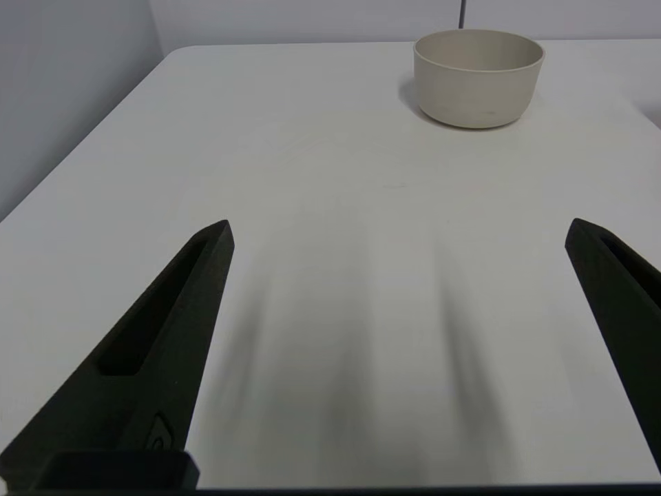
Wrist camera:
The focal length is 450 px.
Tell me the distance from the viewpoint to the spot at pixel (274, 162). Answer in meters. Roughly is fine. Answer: Estimated at 0.36 meters.
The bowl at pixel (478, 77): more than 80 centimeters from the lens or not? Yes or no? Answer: no
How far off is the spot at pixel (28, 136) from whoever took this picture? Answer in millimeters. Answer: The depth is 371 millimeters.
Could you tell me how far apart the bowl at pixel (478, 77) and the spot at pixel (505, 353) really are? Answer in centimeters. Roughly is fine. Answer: Roughly 24 centimeters.
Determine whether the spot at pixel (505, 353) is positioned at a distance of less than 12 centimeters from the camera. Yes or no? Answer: no
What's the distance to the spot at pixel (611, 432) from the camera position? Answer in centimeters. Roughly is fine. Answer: The depth is 18 centimeters.
